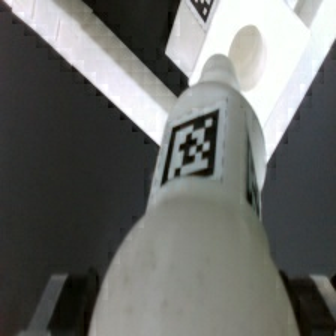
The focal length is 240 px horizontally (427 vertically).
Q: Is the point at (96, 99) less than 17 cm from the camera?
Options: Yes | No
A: No
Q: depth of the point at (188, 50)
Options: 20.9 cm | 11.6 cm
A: 20.9 cm
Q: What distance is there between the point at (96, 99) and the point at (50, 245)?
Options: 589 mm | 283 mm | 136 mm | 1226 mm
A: 136 mm
